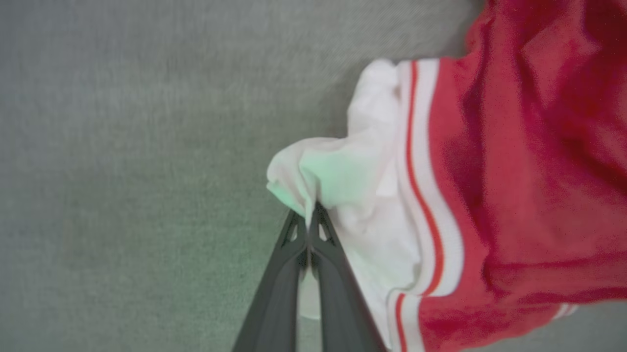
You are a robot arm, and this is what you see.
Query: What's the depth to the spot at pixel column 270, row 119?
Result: 14.2 cm
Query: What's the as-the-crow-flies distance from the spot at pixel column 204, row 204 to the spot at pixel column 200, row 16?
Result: 11.4 cm
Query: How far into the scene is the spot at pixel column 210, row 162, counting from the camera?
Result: 13.9 cm
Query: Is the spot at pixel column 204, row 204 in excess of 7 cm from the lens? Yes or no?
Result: Yes
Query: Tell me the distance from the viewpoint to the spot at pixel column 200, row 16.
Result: 14.3 cm
